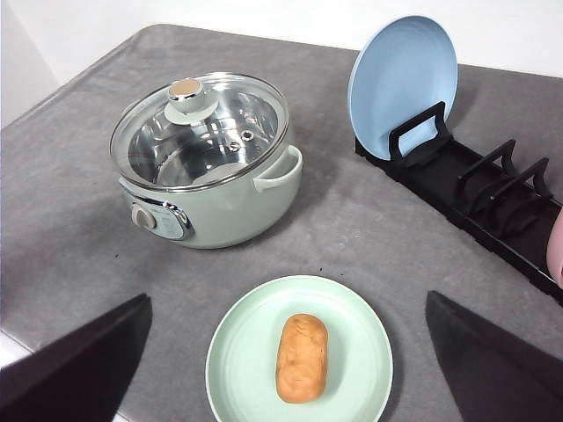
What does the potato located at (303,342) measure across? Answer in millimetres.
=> Roughly 50 millimetres
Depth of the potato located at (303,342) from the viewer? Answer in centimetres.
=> Roughly 40.8 centimetres
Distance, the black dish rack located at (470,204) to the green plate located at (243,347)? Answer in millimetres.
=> Roughly 341 millimetres
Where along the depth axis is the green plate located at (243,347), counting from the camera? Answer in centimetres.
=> Roughly 46.1 centimetres
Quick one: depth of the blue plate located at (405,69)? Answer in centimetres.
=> Roughly 58.3 centimetres
